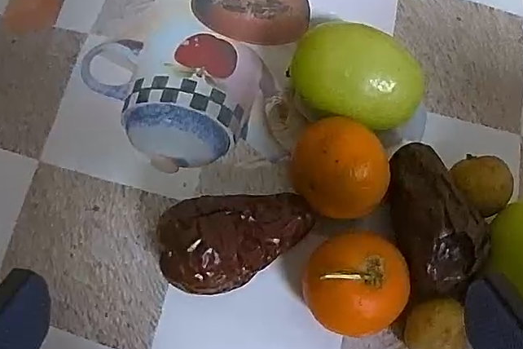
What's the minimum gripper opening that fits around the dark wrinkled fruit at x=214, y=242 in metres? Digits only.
0.029

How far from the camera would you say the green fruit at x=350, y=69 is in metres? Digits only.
0.170

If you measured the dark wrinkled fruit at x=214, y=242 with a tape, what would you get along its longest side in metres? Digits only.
0.047

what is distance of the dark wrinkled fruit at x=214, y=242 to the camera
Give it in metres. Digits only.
0.150

